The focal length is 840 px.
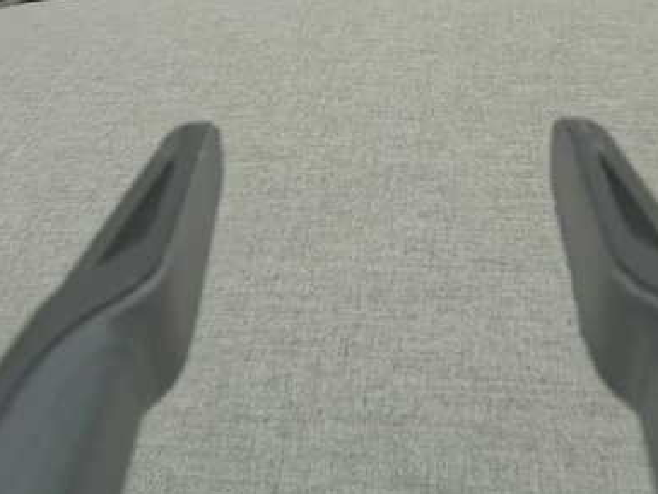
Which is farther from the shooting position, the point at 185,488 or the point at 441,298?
the point at 441,298

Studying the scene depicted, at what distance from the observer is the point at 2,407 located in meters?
0.070

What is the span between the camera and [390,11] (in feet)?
1.241

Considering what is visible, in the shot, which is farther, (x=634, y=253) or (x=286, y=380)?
(x=286, y=380)

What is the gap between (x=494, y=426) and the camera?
0.215 meters

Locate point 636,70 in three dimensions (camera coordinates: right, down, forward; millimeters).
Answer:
(118, -67, 309)

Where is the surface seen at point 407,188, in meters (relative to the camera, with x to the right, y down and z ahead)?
(0.026, -0.020, 0.277)

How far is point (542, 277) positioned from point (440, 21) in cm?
16.2

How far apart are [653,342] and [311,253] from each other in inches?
7.39

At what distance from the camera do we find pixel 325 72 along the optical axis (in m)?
0.337

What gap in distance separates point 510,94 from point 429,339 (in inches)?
4.61

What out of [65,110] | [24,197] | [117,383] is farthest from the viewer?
[65,110]

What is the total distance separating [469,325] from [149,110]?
0.548 ft

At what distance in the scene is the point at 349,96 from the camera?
1.052 feet

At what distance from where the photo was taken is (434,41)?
347 millimetres

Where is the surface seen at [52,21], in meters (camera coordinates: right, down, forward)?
(-0.144, -0.117, 0.425)

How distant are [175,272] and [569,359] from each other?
0.162 metres

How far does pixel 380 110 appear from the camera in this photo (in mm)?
310

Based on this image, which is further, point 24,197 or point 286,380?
point 24,197

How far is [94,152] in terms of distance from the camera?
12.58 inches

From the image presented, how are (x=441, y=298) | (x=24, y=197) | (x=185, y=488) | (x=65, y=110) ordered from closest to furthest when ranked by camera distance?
(x=185, y=488) → (x=441, y=298) → (x=24, y=197) → (x=65, y=110)

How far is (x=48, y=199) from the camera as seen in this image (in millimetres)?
304

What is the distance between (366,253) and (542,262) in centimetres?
5.2
